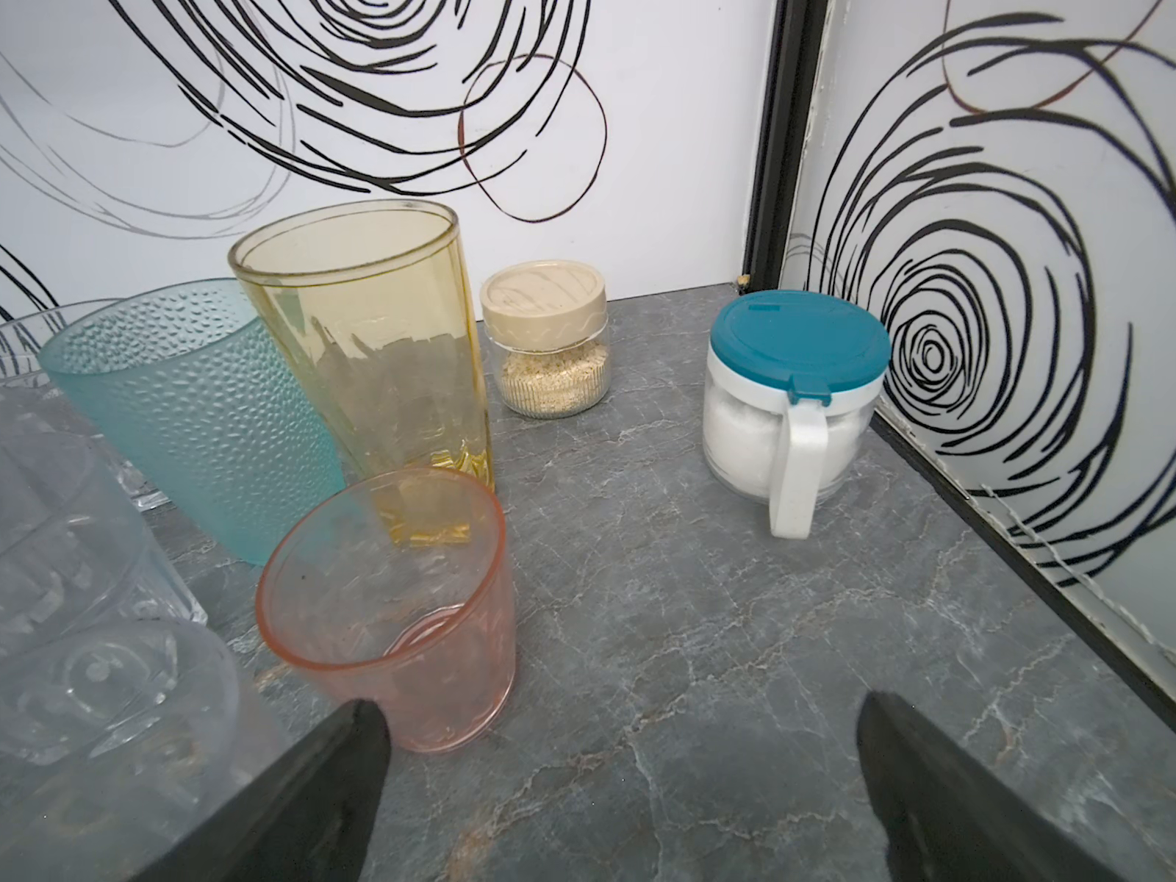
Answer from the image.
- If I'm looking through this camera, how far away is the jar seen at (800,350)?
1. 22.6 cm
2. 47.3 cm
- 1.
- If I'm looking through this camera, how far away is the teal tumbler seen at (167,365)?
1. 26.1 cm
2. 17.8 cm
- 2.
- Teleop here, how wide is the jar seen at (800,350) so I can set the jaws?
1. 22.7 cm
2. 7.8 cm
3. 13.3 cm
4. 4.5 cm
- 2.
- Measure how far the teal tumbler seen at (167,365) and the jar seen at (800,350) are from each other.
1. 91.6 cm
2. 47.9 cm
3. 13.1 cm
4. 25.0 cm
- 4.
